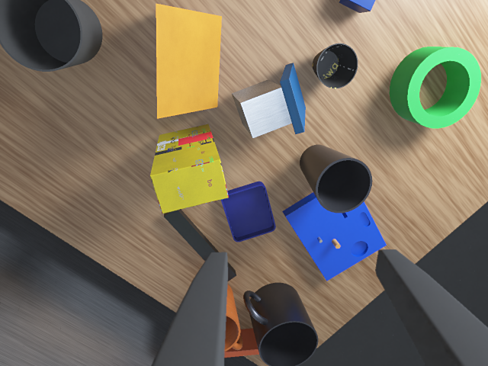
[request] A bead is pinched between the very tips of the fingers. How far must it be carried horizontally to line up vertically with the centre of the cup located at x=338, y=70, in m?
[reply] About 0.163 metres
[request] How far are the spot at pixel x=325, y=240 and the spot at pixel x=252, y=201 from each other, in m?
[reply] About 0.142 metres
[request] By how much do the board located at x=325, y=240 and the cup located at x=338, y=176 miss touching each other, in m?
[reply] About 0.015 metres
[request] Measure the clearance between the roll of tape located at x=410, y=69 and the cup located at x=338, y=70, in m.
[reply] About 0.081 metres
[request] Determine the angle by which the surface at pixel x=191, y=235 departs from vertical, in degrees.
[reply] About 90°
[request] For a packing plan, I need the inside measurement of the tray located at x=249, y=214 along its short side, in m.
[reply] About 0.066 metres
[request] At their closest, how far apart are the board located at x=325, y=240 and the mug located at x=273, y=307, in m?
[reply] About 0.055 metres
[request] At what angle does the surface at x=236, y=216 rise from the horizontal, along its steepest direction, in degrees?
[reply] About 0°
